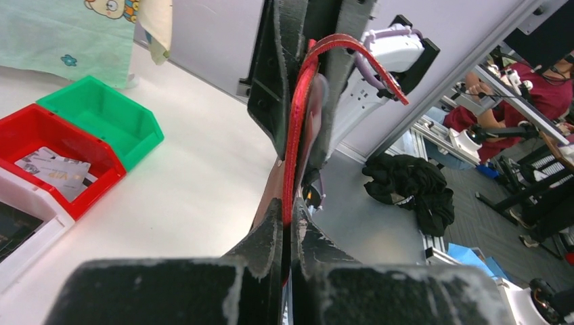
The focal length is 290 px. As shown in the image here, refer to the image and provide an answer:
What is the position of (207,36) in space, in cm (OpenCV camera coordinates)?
(-24.5, -36.6, 84.3)

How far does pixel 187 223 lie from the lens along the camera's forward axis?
22.33 inches

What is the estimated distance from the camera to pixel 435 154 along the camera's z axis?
4.759 ft

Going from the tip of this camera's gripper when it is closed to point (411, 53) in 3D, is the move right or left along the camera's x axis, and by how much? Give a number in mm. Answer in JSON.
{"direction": "right", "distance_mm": 188}

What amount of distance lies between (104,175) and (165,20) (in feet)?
1.01

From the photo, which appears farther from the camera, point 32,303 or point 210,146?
point 210,146

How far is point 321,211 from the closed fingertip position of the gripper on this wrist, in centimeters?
62.3

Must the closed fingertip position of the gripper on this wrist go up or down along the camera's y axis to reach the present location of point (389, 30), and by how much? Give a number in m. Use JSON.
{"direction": "up", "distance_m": 0.221}

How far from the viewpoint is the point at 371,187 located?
891mm

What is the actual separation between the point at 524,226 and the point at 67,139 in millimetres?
4382

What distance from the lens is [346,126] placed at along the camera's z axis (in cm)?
58.9

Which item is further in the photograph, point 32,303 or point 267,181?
point 267,181

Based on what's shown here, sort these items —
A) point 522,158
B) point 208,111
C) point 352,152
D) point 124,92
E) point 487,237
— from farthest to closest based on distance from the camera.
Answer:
point 522,158, point 487,237, point 352,152, point 208,111, point 124,92

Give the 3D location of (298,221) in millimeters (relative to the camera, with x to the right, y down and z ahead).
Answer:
(2, 21, 106)

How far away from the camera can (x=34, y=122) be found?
1.631 ft

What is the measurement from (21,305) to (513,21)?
106.2 cm

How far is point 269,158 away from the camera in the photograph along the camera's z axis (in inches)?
31.07

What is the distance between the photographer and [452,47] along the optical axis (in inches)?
29.27

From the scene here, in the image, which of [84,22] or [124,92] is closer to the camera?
[84,22]

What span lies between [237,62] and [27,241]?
0.66m

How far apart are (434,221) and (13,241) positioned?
97.6cm

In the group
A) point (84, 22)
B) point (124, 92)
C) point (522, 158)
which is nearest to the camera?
point (84, 22)

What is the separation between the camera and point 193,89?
2.676ft

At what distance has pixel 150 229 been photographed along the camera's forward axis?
0.53 metres

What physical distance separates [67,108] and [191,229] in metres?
0.33

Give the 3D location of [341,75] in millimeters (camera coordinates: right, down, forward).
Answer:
(30, -53, 176)

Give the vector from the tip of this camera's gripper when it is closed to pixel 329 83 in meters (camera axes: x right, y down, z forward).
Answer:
(0.024, -0.065, 0.022)
